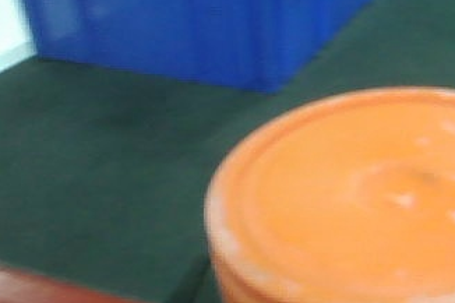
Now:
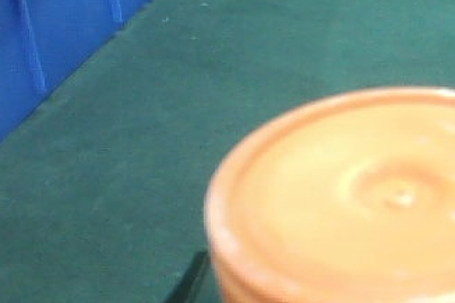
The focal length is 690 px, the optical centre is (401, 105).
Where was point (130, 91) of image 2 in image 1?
[388, 49]
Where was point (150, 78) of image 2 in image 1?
[402, 40]
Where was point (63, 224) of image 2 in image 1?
hidden
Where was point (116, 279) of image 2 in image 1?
hidden
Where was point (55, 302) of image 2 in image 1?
hidden
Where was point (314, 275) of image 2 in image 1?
moved
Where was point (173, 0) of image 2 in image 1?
out of view
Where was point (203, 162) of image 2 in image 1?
out of view
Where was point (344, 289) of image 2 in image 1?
moved
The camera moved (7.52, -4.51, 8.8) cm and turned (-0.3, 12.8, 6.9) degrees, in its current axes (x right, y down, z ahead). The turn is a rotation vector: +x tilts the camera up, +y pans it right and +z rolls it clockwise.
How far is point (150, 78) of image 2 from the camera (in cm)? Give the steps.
Same point in image 1: (402, 40)
Lens distortion: small
Without the rotation = (402, 40) rotated by (0.3, -12.8, -6.9) degrees = (237, 44)
Shift in x = 237 − 150 = 87 px
Pixels from centre = 237 − 401 = -164 px
Depth = (focal length × move right − pixels from centre × move ahead) / shift = (690 × 7.52 − (-164) × 8.8) / 87 = (5188.8 − (-1443.2)) / 87 = 6632 / 87 = 76.2 cm
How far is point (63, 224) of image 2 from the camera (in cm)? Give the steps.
Same point in image 1: hidden, so can't triangulate
Depth by eye ≈ 54.7 cm
